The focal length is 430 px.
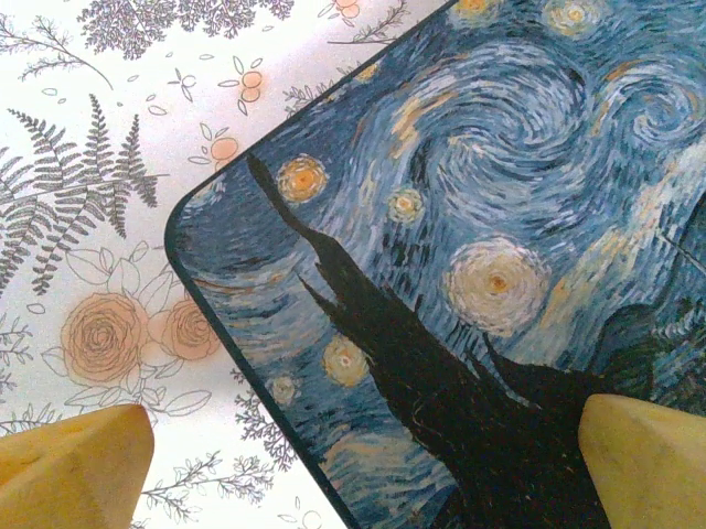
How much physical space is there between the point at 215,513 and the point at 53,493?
11.9cm

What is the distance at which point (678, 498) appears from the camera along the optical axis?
0.219ft

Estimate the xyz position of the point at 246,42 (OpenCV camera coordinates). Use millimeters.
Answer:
(-54, -110, 210)

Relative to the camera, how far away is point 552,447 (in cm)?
9.7

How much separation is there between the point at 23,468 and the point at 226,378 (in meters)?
0.11

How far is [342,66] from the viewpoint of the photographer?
0.20 m

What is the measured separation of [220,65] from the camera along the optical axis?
0.21 meters

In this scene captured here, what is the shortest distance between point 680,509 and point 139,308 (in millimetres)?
190

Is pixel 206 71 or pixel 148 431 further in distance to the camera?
pixel 206 71

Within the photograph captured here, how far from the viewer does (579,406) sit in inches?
3.90

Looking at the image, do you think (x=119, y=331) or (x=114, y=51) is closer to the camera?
(x=119, y=331)

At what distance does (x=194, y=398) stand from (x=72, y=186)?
0.12 meters

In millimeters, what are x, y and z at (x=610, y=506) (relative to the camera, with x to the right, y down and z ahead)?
(51, 48, 85)

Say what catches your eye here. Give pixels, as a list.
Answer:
- blue tin box (474,220)

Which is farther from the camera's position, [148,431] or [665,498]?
[148,431]

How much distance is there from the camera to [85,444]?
7.5 centimetres

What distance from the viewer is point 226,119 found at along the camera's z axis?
20.2cm

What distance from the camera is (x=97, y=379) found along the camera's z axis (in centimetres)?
18.3
